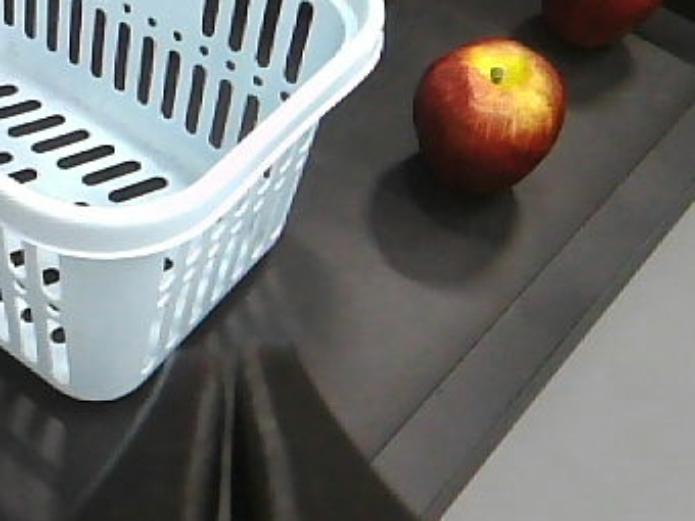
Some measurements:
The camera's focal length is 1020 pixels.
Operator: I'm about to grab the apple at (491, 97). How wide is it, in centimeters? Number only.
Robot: 7.4
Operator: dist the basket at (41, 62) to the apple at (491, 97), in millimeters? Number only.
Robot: 246
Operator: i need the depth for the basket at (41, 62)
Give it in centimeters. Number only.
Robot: 57.2
